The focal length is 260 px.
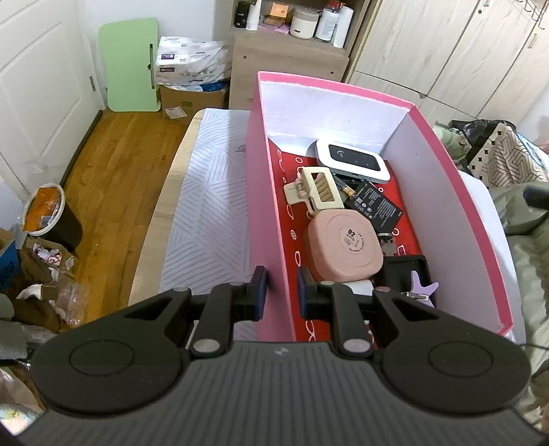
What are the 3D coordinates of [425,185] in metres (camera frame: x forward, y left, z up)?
(0.271, -0.175, 0.031)

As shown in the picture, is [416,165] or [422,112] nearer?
[416,165]

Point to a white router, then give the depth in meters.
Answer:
(353,160), 0.308 meters

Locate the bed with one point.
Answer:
[517, 251]

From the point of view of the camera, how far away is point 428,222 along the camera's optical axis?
26.8 centimetres

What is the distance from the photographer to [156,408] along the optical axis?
37mm

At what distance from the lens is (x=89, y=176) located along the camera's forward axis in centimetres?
102.1

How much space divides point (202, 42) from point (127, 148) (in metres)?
0.66

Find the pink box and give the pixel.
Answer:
[266, 212]

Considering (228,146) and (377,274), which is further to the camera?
(228,146)

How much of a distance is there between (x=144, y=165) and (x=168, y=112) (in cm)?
32.9

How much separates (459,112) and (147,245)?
137.1 centimetres

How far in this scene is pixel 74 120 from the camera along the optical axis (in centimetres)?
96.9

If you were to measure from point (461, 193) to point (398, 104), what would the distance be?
139 mm

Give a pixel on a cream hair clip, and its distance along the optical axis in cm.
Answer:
(317,188), 27.3 cm

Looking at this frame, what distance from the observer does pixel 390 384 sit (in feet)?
0.15

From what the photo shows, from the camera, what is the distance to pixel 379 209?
0.908 feet

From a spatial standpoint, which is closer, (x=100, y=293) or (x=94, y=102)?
(x=100, y=293)

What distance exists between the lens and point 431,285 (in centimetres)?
22.1

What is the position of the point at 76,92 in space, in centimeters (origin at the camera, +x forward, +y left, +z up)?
(92.3, 107.8, 63.2)

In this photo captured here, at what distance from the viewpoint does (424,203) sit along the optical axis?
275 millimetres

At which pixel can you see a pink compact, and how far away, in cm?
(345, 245), 23.0 cm
